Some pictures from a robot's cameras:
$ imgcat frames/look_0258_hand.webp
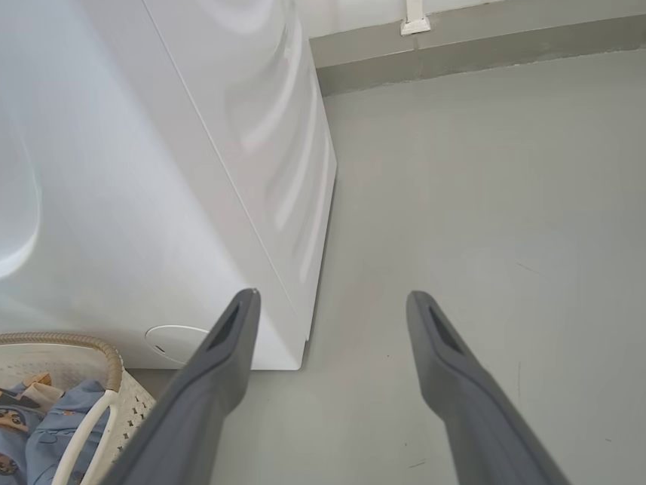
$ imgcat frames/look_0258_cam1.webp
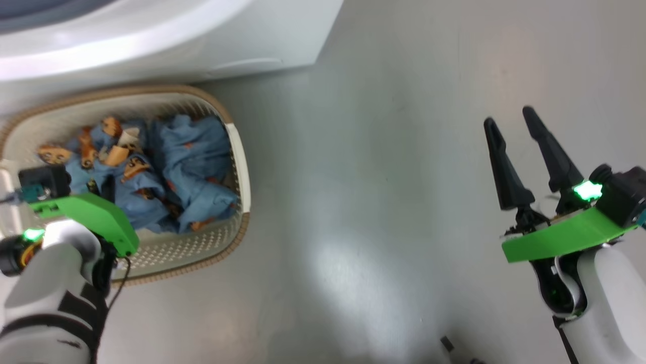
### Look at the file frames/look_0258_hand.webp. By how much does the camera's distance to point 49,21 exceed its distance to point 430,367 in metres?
around 0.079 m

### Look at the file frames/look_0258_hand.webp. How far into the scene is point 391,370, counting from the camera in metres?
around 0.420 m

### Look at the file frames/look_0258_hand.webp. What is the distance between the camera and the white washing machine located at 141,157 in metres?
around 0.215 m

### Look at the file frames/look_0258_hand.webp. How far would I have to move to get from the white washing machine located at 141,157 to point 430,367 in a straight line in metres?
around 0.200 m

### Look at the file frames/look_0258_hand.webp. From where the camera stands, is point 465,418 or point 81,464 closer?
point 465,418

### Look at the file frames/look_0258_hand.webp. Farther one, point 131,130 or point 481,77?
point 481,77

